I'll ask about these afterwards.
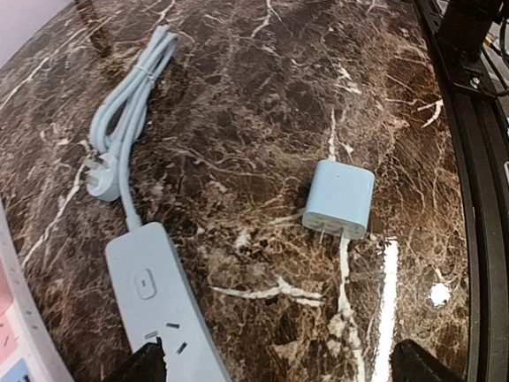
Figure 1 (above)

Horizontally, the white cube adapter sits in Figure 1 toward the right.
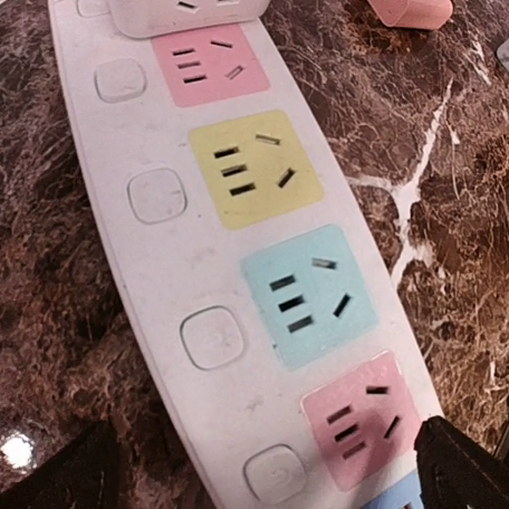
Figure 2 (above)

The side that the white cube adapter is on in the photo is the left.
